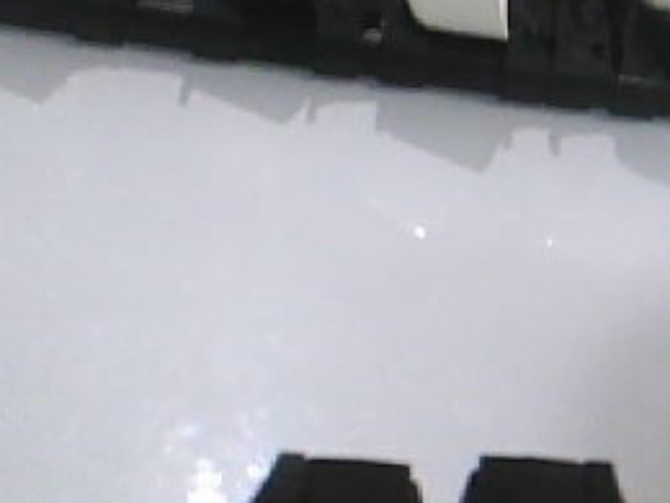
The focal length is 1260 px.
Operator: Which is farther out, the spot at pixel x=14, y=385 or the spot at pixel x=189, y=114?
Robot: Out of the spot at pixel x=14, y=385 and the spot at pixel x=189, y=114, the one further from the camera is the spot at pixel x=189, y=114.
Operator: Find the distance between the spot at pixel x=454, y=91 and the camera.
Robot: Seen from the camera, the spot at pixel x=454, y=91 lies at a depth of 0.644 m.
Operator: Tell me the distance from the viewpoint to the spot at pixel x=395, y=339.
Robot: In this image, the depth of the spot at pixel x=395, y=339 is roughly 0.528 m.
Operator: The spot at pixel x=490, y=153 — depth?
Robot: The camera is separated from the spot at pixel x=490, y=153 by 0.615 m.
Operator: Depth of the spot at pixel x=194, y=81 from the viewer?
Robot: Judging by eye, the spot at pixel x=194, y=81 is 0.633 m from the camera.
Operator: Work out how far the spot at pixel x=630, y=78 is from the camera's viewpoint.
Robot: Looking through the camera, the spot at pixel x=630, y=78 is about 0.625 m away.
